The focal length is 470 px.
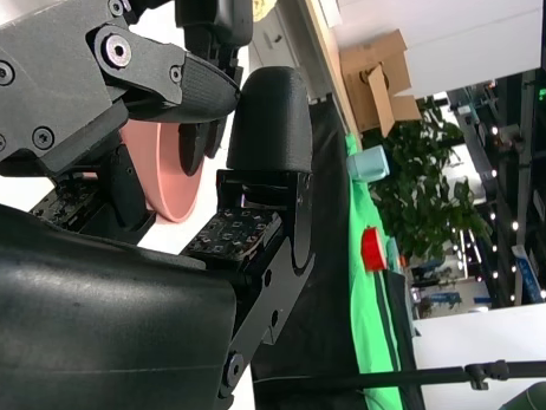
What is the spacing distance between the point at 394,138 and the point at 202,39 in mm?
3738

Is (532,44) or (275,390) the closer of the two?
(275,390)

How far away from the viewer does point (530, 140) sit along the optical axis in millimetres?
4588

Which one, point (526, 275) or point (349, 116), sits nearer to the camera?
point (349, 116)

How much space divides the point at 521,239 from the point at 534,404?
4202mm

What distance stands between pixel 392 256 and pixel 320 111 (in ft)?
1.937

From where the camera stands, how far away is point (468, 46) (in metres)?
2.300

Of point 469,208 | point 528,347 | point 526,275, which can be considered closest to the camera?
point 528,347

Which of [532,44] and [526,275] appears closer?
[532,44]

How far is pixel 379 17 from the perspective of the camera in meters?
2.158

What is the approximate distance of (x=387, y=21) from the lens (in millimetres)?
2175

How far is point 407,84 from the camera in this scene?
2.348 m

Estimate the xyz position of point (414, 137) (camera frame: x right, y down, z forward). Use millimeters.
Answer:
(1156, -558, 3881)

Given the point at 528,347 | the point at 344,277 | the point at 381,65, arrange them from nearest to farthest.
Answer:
the point at 344,277
the point at 528,347
the point at 381,65

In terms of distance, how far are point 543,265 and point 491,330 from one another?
147.16 inches

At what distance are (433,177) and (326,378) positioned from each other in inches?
127.42

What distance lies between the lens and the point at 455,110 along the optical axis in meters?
4.611

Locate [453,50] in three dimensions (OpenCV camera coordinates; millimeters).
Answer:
(889, -767, 2309)

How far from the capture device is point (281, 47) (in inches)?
78.23

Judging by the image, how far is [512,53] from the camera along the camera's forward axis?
234.8 centimetres

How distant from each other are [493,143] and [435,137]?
1070 mm

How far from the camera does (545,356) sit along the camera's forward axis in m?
1.687

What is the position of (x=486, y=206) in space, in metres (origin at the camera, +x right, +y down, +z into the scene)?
(2.184, 0.007, 4.911)
